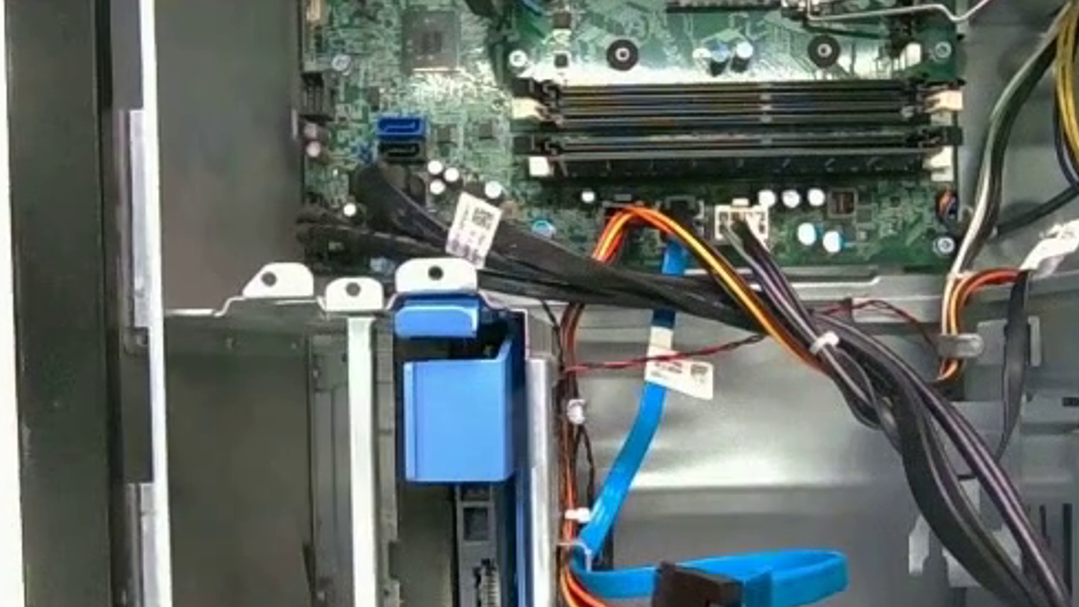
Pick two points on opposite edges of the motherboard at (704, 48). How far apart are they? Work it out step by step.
Real span ≈ 24.7 cm
Opposite edges: (303, 45), (961, 51)
Apparent span = √((961 − 303)² + (51 − 45)²) = 658 px
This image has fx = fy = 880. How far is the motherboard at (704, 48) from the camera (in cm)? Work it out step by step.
Distance from the camera = focal length × real span / apparent span = 880 × 24.7 / 658 = 33.0 cm
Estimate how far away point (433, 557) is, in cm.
19.4
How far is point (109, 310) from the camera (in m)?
0.175
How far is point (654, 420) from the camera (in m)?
0.278
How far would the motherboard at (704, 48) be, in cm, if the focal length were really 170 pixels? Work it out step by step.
Distance from the camera = focal length × real span / apparent span = 170 × 24.7 / 658 = 6.4 cm
